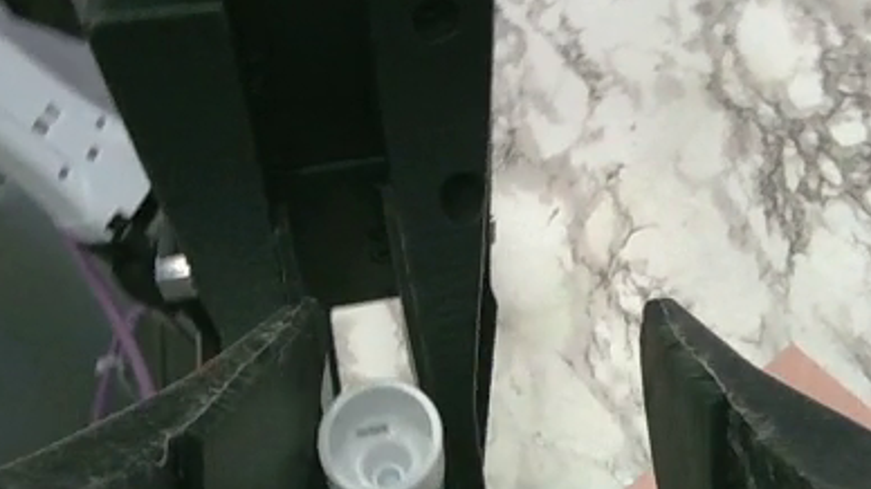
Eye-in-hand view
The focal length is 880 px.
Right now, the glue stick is 1.0 inches from the gripper tips.
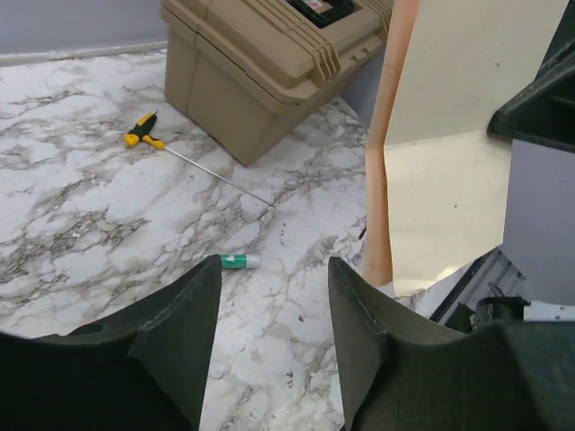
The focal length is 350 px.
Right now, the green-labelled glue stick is 13.9 inches from the gripper tips.
